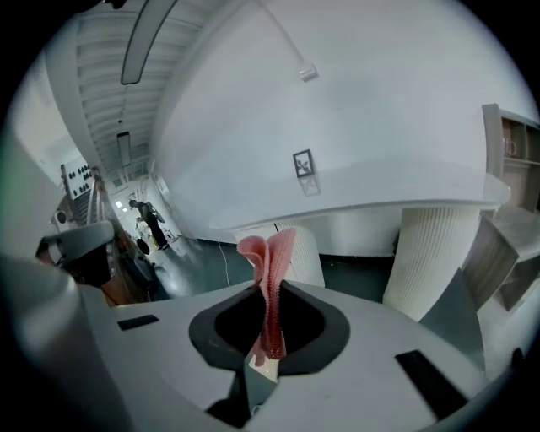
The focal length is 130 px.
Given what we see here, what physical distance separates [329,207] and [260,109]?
82.2 cm

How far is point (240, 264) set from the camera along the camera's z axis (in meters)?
1.43

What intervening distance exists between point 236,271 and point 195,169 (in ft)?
4.32

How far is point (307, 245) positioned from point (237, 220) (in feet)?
1.11

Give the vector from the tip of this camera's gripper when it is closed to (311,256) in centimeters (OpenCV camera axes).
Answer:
(20.2, 14.2, 49.1)

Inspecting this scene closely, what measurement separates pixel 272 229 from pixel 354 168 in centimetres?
50.8

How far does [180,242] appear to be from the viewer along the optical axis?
311.9cm

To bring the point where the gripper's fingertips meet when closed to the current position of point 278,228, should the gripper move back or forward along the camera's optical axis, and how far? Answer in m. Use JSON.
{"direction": "forward", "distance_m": 0.362}

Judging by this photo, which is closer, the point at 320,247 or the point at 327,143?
the point at 327,143

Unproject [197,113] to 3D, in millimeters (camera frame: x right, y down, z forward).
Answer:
(-722, -1003, 921)

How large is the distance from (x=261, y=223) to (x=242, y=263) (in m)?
1.24

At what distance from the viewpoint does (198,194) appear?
1.59 metres

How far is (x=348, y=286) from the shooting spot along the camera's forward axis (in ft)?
2.44

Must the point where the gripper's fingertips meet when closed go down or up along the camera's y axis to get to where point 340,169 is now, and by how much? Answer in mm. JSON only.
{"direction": "up", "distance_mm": 311}

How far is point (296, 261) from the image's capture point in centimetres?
54.7

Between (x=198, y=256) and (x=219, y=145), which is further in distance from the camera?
(x=198, y=256)

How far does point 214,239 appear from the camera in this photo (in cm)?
204.8

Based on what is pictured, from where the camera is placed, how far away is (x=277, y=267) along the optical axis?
9.5 cm

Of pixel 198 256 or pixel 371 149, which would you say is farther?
pixel 198 256

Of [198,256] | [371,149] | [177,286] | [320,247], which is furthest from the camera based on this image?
[198,256]

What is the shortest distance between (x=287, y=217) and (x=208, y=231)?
205.2cm

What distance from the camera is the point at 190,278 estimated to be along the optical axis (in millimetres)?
1521

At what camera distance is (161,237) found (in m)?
3.34

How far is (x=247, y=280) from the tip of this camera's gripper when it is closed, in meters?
1.22

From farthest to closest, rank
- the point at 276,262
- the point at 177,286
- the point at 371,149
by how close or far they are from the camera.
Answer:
the point at 177,286 > the point at 371,149 > the point at 276,262

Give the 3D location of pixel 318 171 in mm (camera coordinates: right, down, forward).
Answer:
(277, -271, 711)

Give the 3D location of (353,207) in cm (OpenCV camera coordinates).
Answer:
(17.3, -1.9, 24.4)
